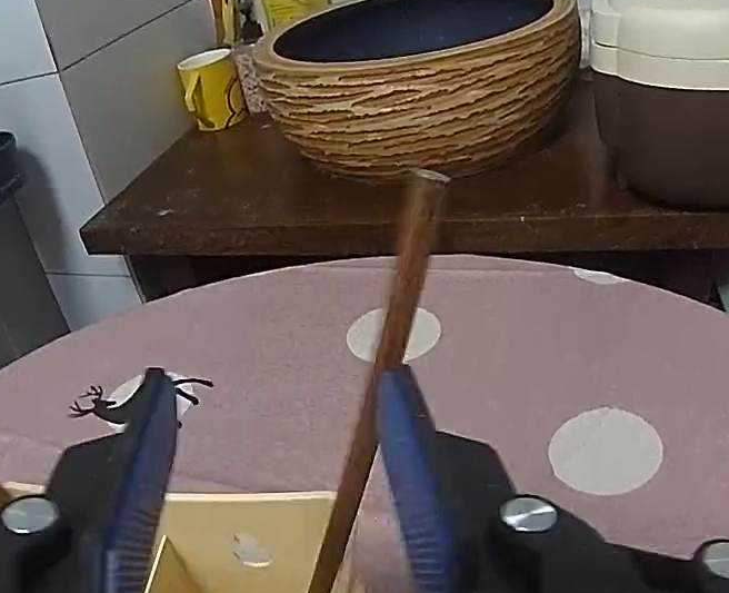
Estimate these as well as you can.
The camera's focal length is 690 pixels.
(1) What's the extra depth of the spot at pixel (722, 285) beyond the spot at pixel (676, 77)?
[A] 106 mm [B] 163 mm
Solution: B
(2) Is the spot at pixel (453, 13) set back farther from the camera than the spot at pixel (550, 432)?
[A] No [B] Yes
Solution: B
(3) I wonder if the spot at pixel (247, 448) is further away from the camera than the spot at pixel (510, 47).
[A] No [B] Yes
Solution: A
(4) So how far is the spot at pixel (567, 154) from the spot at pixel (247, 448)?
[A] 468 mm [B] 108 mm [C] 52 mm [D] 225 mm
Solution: A
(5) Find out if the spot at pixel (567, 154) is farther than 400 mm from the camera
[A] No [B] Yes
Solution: B
